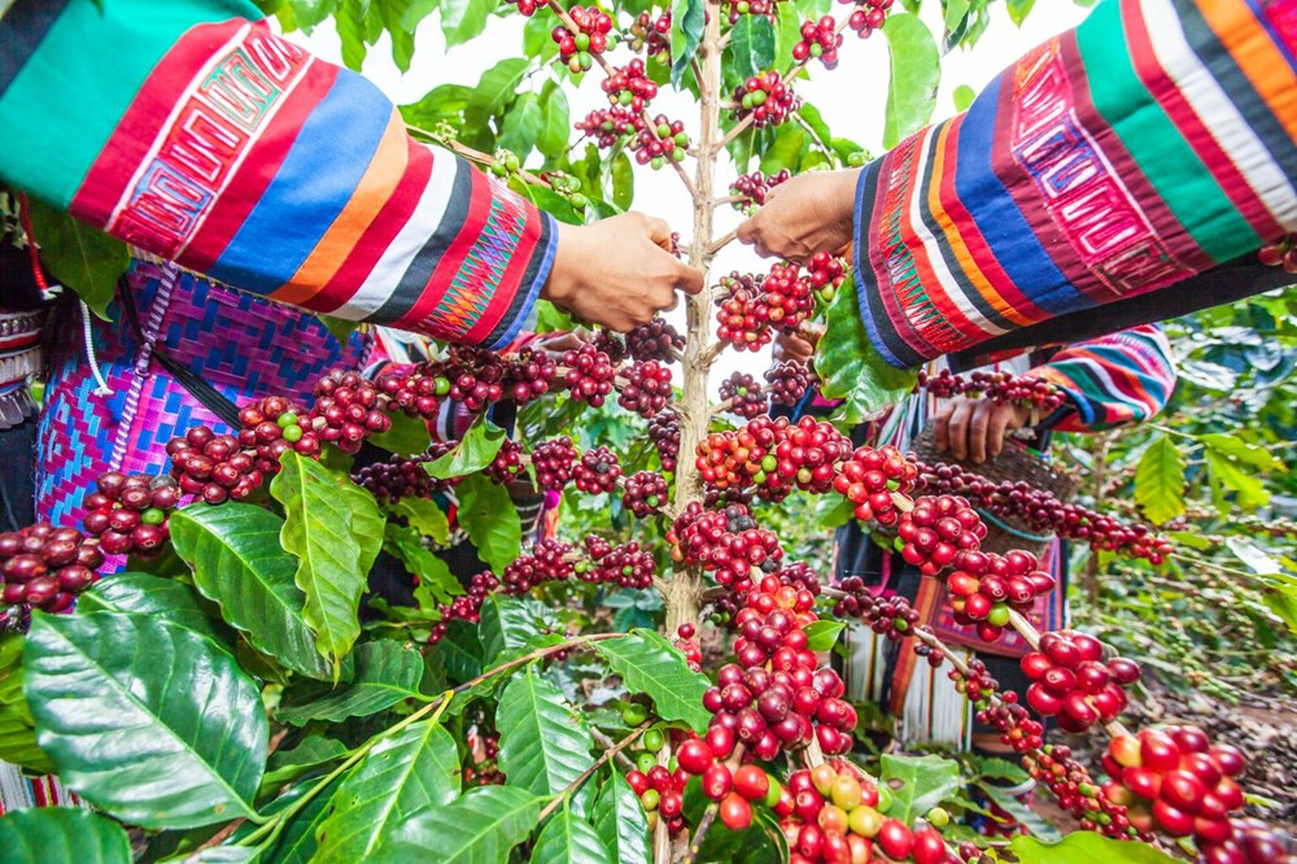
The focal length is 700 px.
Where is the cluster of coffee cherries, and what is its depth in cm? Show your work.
Location: (1044, 511)
Opposite edges: (917, 470), (1169, 553)
Size in the image = sqrt((1169 - 917)^2 + (553 - 470)^2) = 265 px
True size: about 29.8 cm
Distance from the camera = focal length * true size / size in the image = 700 * 29.8 / 265 = 78.7 cm
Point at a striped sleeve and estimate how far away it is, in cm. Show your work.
Location: (1112, 379)
Opposite edges: (1042, 424), (1170, 357)
Size in the image = sqrt((1170 - 1042)^2 + (424 - 357)^2) = 144 px
True size: about 20.8 cm
Distance from the camera = focal length * true size / size in the image = 700 * 20.8 / 144 = 101.1 cm
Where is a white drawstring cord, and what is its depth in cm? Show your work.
Location: (91, 353)
Opposite edges: (79, 300), (103, 395)
Size in the image = sqrt((103 - 79)^2 + (395 - 300)^2) = 98 px
True size: about 9.5 cm
Distance from the camera = focal length * true size / size in the image = 700 * 9.5 / 98 = 67.9 cm
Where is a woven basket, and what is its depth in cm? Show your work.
Location: (1012, 472)
Opposite edges: (924, 430), (1052, 535)
Size in the image = sqrt((1052 - 924)^2 + (535 - 430)^2) = 166 px
True size: about 26.2 cm
Distance from the camera = focal length * true size / size in the image = 700 * 26.2 / 166 = 110.5 cm
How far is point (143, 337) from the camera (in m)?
0.71
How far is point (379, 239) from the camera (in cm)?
54.2
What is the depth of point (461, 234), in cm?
56.5
